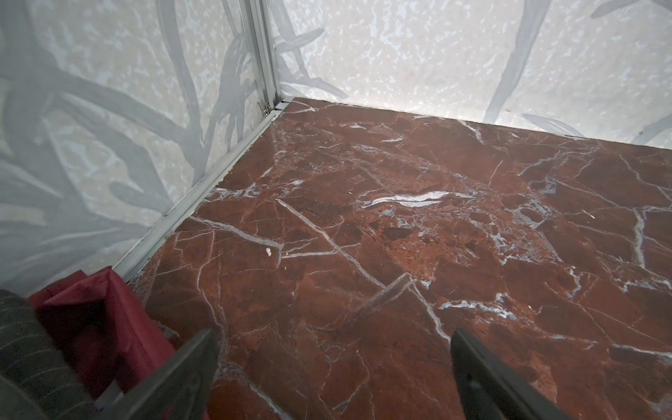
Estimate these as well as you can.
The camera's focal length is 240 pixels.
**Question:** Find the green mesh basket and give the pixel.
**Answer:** not in the image

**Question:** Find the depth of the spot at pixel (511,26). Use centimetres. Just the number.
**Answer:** 31.2

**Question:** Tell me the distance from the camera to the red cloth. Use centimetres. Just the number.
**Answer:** 15.2

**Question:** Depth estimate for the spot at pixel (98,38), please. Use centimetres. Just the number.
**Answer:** 21.3

